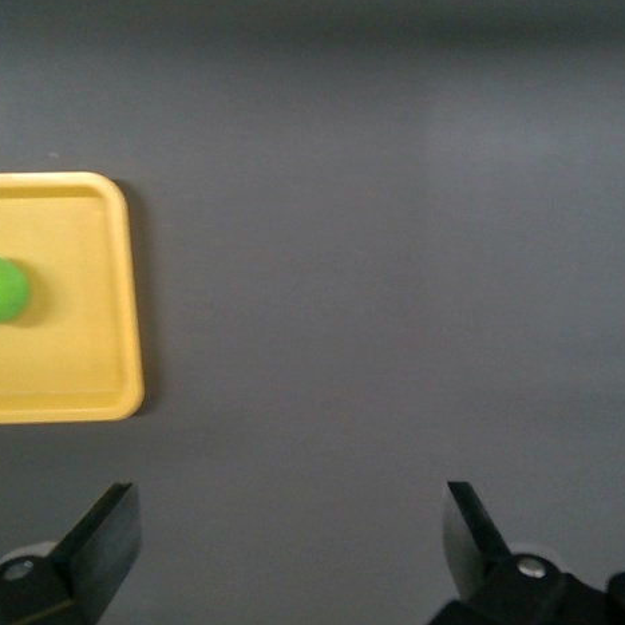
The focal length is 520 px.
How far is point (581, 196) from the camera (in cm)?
57.5
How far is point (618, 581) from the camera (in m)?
0.099
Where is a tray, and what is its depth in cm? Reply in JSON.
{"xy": [60, 363], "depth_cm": 58.0}
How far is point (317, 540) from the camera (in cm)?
64.3
